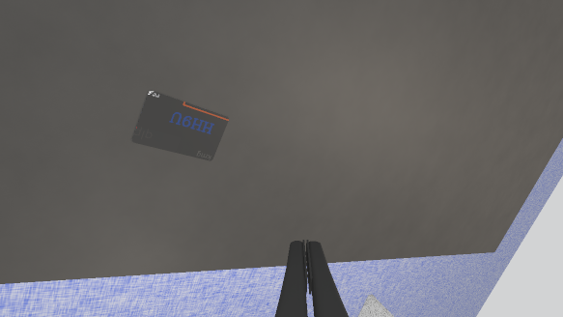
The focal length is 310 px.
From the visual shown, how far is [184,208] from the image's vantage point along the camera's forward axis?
1.197 feet

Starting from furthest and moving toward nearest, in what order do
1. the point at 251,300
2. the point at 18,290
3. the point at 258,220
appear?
1. the point at 251,300
2. the point at 18,290
3. the point at 258,220

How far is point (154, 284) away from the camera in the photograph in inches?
51.44

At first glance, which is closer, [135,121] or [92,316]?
[135,121]

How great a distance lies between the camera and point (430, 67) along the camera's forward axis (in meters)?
0.483

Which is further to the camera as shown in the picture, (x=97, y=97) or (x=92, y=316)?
(x=92, y=316)

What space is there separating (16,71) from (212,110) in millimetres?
159

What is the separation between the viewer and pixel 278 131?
0.388 m

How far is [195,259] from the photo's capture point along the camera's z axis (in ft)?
1.316

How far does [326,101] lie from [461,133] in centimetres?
35.1

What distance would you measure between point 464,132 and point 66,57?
2.090ft

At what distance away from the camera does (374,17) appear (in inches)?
15.49

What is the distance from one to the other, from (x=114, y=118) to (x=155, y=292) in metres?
1.250

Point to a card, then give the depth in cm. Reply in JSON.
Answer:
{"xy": [179, 127], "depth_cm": 32.4}

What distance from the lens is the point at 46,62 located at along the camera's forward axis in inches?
9.96

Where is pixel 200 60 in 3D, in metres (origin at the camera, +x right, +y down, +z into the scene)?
(-0.079, -0.096, 0.310)

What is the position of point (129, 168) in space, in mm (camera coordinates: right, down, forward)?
(-151, 10, 317)

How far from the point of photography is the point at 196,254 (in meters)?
0.399
